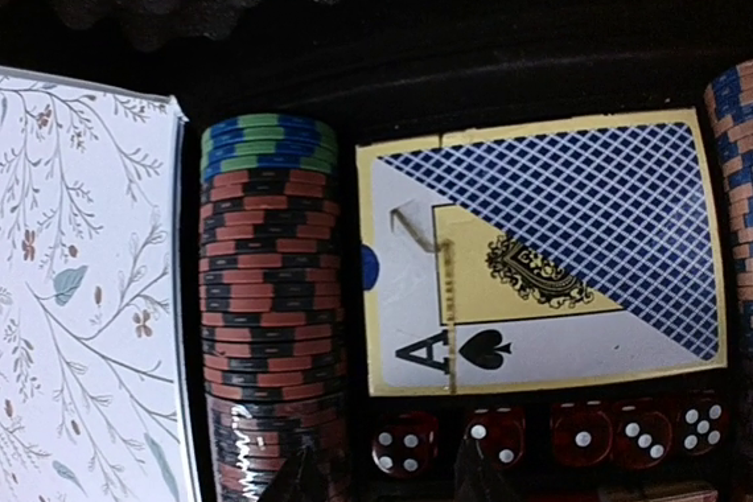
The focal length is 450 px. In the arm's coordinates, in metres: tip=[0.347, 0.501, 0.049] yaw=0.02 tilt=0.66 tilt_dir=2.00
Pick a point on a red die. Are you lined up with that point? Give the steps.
Red die: at (404, 444)
Where the gripper would land if it went straight down: (403, 447)
Error right in the picture ≈ 0.000 m
Error up in the picture ≈ 0.001 m
Picture right, in the arm's axes = (cos(yaw), sin(yaw)) = (cos(0.02), sin(0.02)) = (1.000, 0.020)
Picture up, in the arm's axes = (-sin(yaw), cos(yaw)) = (-0.020, 1.000)
Move = error right · picture right + error up · picture up = 0.000 · (1.000, 0.020) + 0.001 · (-0.020, 1.000) = (0.000, 0.001) m
New position = tip + move = (0.347, 0.501) + (0.000, 0.001) = (0.347, 0.502) m
Distance to move = √(0.000² + 0.001²) = 0.001 m
Lined up (within 0.02 m)? 0.001 < 0.02, so yes
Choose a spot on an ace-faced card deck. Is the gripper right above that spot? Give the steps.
Ace-faced card deck: at (550, 252)
Where the gripper would land if it went straight down: (403, 447)
Error right in the picture ≈ 0.037 m
Error up in the picture ≈ 0.048 m
Picture right, in the arm's axes = (cos(yaw), sin(yaw)) = (cos(0.02), sin(0.02)) = (1.000, 0.020)
Picture up, in the arm's axes = (-sin(yaw), cos(yaw)) = (-0.020, 1.000)
Move = error right · picture right + error up · picture up = 0.037 · (1.000, 0.020) + 0.048 · (-0.020, 1.000) = (0.036, 0.049) m
New position = tip + move = (0.347, 0.501) + (0.036, 0.049) = (0.383, 0.550) m
Distance to move = √(0.036² + 0.049²) = 0.061 m
Lined up (within 0.02 m)? 0.061 ≥ 0.02, so no
